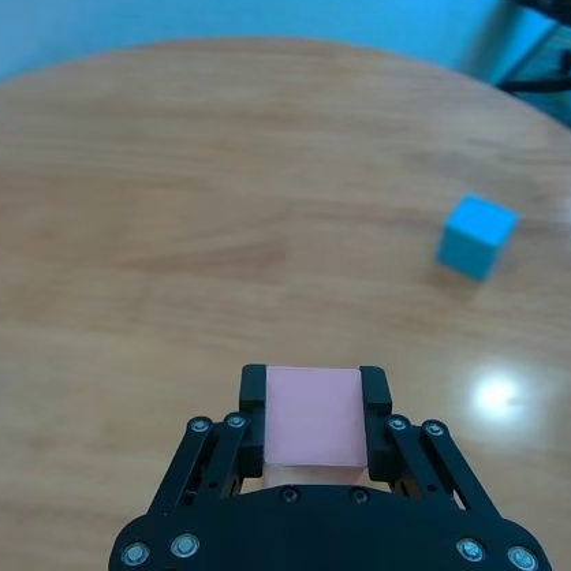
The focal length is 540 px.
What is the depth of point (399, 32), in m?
1.07
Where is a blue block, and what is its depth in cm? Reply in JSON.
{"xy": [478, 230], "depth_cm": 28.6}
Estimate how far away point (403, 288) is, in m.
0.30
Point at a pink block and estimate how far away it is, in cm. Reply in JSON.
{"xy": [314, 428], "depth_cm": 15.5}
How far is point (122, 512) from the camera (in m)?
0.22
